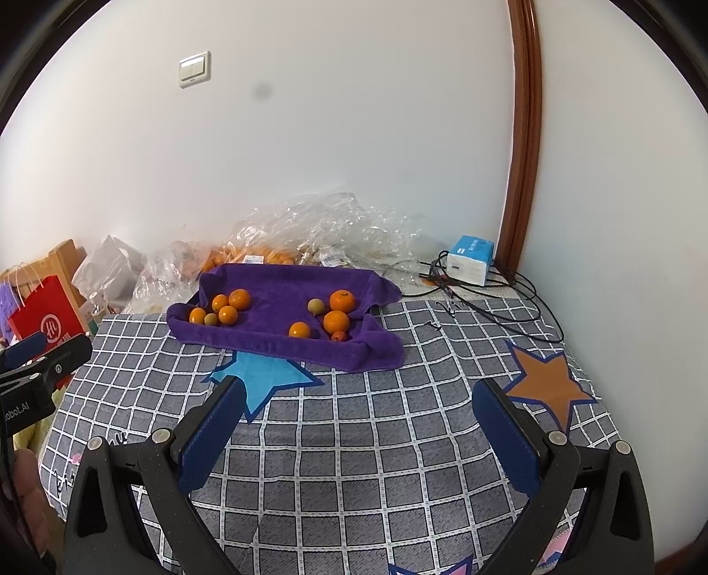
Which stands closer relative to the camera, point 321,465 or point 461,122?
point 321,465

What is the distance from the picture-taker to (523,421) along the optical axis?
2.85 inches

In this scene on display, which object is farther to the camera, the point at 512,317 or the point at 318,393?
the point at 512,317

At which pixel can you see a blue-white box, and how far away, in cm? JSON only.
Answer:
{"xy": [469, 258], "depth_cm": 52.9}

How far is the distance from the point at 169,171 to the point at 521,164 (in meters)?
0.899

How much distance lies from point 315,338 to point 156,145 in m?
0.665

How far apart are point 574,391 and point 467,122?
604 mm

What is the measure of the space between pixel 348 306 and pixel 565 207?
0.503 m

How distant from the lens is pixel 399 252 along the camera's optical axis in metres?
0.599

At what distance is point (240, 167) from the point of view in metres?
0.551

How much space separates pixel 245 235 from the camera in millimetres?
582

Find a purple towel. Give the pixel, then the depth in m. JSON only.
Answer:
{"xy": [283, 287], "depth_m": 0.521}

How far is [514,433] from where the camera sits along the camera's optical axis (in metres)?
0.070

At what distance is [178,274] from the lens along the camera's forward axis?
49.0 centimetres

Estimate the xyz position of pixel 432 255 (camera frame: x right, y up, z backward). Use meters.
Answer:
(0.181, 0.114, -0.658)

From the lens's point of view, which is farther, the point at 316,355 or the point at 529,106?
the point at 529,106

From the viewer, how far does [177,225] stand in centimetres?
61.1

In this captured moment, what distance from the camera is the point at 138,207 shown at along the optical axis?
56.4 centimetres

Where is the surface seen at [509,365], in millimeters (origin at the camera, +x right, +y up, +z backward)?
(225, -97, -358)
